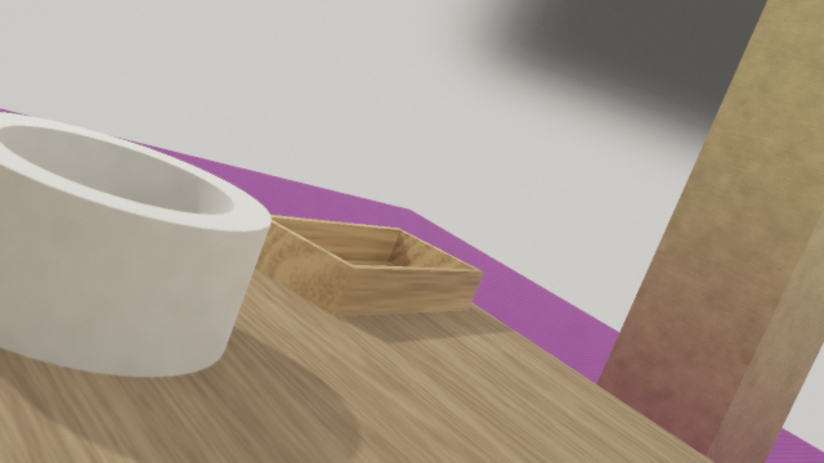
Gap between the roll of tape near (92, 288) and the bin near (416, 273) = 70 mm
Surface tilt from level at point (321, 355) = 0 deg
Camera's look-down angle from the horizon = 10 deg
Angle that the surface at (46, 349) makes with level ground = 90 deg
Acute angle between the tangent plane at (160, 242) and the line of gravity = 0 deg
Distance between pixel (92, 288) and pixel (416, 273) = 206 mm
